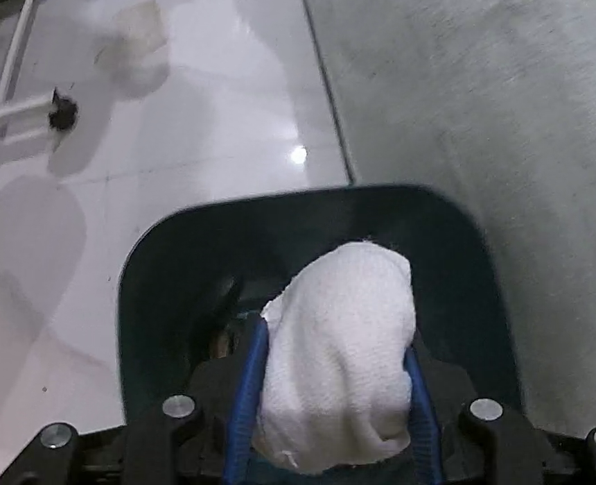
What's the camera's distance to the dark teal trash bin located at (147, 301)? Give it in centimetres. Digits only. 24
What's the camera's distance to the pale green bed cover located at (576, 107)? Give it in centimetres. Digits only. 16
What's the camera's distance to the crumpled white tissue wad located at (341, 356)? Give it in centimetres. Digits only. 10
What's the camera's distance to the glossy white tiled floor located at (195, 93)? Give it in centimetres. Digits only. 60
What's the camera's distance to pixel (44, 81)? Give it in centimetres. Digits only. 59
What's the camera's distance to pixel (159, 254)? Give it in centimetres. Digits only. 24
